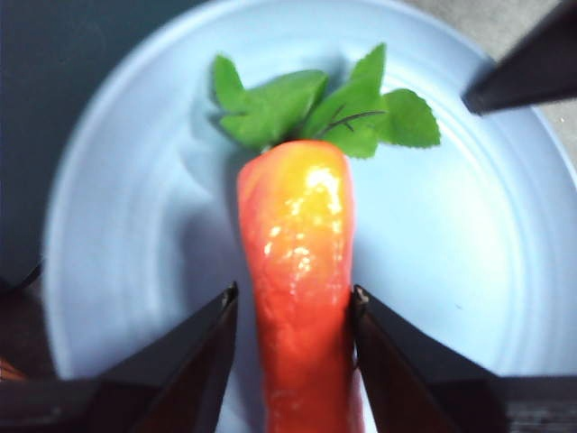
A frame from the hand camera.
[request] i need the depth for the spot at pixel (x=541, y=146)
[reply] 7.6 inches
[request] i need the depth for the spot at pixel (x=443, y=296)
[reply] 7.4 inches
[request] i need the depth for the spot at pixel (x=561, y=192)
[reply] 7.5 inches
